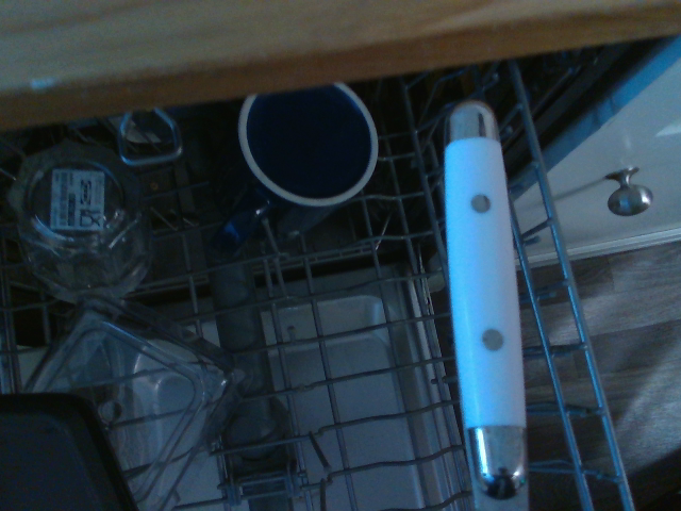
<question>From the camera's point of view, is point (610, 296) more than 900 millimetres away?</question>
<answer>yes</answer>
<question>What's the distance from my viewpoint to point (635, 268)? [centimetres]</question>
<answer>162.7 centimetres</answer>
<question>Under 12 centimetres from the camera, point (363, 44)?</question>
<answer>no</answer>
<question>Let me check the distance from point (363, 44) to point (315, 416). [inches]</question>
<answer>26.0 inches</answer>
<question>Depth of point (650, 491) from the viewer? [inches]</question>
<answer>61.0 inches</answer>
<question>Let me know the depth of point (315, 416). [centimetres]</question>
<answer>81.4 centimetres</answer>
